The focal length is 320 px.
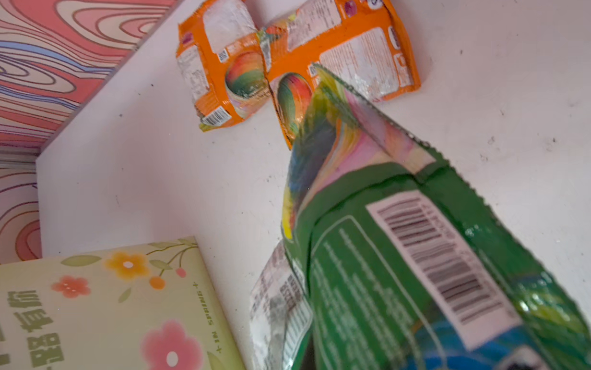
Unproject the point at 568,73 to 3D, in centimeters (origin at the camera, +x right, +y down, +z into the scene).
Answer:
(19.6, -7.5, 20.4)

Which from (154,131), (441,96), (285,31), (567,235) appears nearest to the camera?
(567,235)

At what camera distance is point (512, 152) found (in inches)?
8.80

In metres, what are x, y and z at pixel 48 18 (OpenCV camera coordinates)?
(-0.372, -0.240, 0.525)

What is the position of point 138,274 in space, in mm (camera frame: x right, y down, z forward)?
(-158, 84, 363)

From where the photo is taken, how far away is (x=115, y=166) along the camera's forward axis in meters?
0.590

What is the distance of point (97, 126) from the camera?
0.635m

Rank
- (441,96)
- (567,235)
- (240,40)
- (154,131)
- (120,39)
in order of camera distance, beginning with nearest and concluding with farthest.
(567,235) < (441,96) < (240,40) < (154,131) < (120,39)

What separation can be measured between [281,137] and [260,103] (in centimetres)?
4.5

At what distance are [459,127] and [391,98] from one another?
65 millimetres

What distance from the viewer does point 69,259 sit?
1.105 feet

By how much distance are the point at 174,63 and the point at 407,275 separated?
1.686ft

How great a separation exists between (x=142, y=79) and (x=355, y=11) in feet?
1.312

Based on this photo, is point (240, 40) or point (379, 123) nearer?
point (379, 123)

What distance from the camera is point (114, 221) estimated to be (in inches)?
23.03

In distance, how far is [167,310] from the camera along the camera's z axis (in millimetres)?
352

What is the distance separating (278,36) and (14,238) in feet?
2.546

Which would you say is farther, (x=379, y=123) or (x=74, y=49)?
(x=74, y=49)

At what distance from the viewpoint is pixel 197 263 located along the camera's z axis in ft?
1.406

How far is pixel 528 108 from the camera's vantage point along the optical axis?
218mm

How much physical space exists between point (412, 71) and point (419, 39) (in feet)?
0.119

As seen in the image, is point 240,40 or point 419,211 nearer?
point 419,211

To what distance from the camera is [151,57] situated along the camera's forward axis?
537 millimetres
